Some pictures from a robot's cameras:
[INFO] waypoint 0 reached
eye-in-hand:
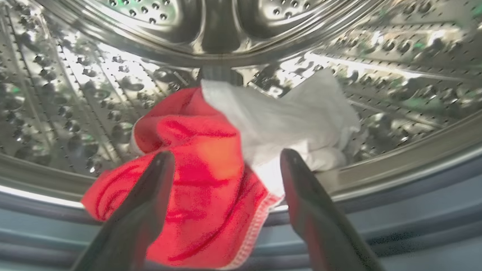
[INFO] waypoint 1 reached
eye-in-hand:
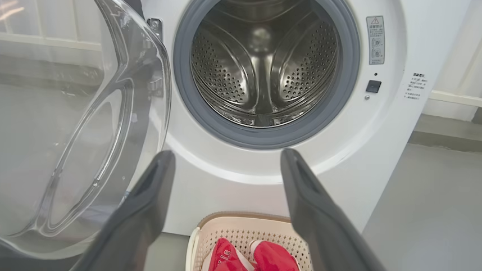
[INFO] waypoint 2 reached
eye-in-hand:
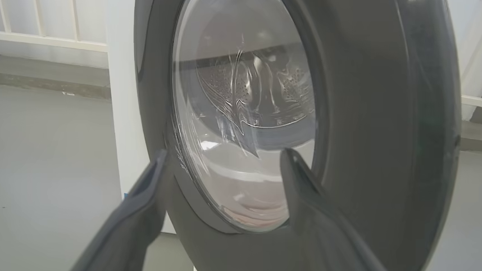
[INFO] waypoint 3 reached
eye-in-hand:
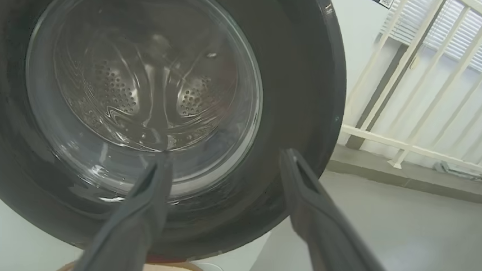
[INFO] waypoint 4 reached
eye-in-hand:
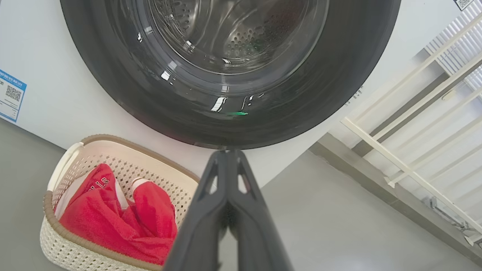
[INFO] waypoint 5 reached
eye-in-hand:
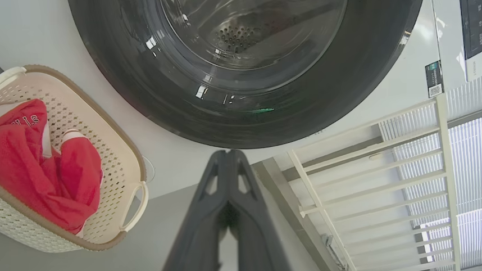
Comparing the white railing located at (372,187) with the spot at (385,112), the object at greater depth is the white railing located at (372,187).
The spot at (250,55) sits 45.9 centimetres from the camera.
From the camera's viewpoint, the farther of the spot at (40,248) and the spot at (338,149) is the spot at (338,149).
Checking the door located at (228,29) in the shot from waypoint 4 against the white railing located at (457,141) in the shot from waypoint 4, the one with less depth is the door.
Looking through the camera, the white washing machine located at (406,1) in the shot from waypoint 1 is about 39.9 centimetres away.
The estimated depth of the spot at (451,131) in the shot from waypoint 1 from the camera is 138.3 centimetres.
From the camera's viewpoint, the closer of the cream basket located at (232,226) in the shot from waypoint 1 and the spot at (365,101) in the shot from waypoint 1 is the spot at (365,101) in the shot from waypoint 1.
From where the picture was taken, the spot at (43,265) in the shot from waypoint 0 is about 13.0 centimetres away.
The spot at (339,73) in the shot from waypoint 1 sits 48.0 centimetres from the camera.
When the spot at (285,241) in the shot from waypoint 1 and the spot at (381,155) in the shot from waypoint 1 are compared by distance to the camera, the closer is the spot at (381,155) in the shot from waypoint 1.
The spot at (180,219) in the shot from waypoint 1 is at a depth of 64.7 centimetres.
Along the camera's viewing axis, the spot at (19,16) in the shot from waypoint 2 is 115.5 centimetres out.
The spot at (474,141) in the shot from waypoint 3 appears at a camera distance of 180.8 centimetres.
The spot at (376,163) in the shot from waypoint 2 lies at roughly 12.6 centimetres from the camera.
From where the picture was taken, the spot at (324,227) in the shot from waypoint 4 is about 108.5 centimetres away.
